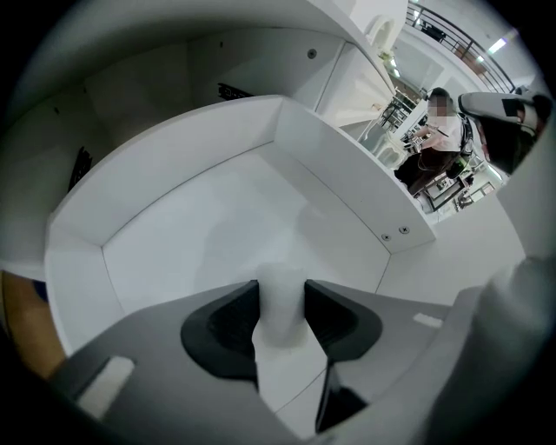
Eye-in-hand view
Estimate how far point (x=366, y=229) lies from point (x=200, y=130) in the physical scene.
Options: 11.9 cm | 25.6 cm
25.6 cm
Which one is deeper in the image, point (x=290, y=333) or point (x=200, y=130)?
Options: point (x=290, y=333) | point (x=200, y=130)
point (x=200, y=130)
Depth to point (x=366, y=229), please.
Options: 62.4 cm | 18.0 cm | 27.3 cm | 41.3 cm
18.0 cm
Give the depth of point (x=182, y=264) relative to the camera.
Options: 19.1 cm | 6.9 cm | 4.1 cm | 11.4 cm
11.4 cm
